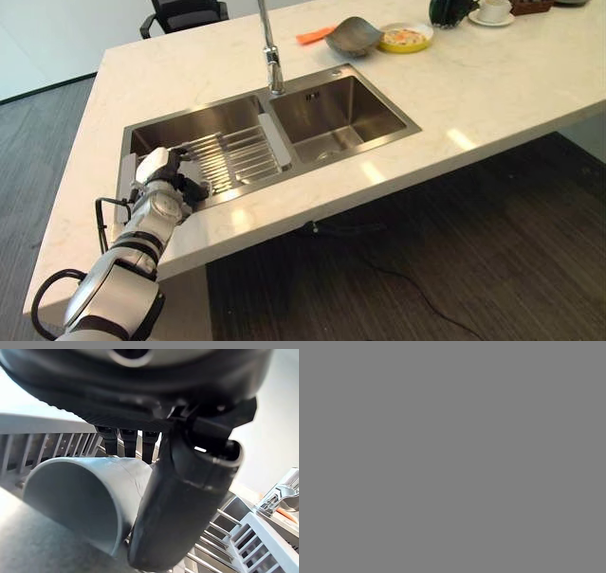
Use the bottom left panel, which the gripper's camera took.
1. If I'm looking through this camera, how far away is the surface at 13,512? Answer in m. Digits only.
0.070
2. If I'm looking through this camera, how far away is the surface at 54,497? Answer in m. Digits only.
0.091
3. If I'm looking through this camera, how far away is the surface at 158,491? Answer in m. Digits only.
0.054
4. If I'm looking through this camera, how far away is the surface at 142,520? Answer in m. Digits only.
0.062
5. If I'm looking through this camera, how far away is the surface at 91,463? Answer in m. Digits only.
0.078
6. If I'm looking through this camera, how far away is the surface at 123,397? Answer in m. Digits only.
0.050
